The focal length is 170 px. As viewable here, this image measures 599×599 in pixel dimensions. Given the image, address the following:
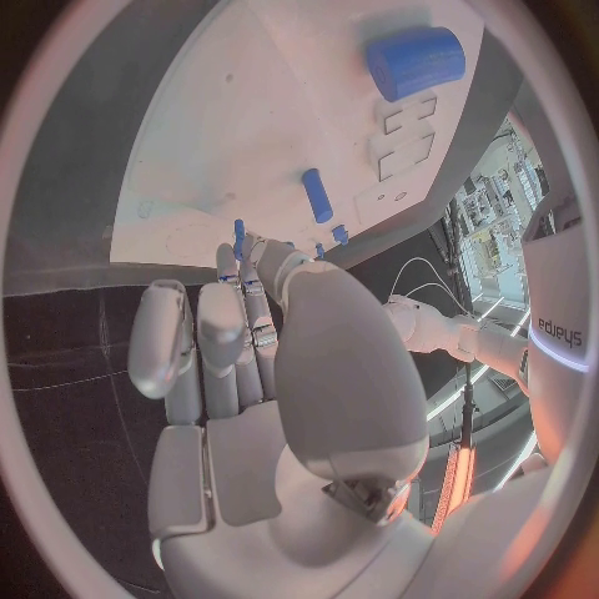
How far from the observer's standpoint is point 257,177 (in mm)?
136

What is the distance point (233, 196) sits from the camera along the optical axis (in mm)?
146

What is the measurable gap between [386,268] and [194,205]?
75.4 centimetres

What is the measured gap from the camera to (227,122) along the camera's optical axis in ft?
0.268

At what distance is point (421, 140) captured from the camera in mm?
111

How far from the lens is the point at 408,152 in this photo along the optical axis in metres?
0.126

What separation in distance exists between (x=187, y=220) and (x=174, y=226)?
0.017m

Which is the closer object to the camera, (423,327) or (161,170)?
(161,170)

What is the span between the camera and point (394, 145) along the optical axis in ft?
0.389

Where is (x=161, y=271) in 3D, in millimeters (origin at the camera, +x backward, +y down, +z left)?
(-207, -32, 198)

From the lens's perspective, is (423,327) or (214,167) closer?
(214,167)

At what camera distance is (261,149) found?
0.110 metres

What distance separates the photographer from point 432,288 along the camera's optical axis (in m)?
0.612

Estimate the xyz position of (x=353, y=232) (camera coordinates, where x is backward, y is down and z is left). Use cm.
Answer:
(-34.0, -11.4, -13.0)

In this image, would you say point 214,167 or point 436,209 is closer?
point 214,167

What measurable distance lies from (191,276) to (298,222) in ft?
0.641

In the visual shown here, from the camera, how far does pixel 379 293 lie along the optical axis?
2.312ft

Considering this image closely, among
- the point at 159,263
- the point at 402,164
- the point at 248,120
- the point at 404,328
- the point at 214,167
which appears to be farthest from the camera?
the point at 404,328

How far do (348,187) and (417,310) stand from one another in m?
0.311

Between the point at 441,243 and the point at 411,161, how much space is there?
0.715 metres

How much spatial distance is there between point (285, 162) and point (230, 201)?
61 mm

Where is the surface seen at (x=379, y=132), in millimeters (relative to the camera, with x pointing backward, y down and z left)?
(-116, -124, -81)

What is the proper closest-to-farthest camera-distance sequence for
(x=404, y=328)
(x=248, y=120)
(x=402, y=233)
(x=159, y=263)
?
(x=248, y=120)
(x=159, y=263)
(x=404, y=328)
(x=402, y=233)
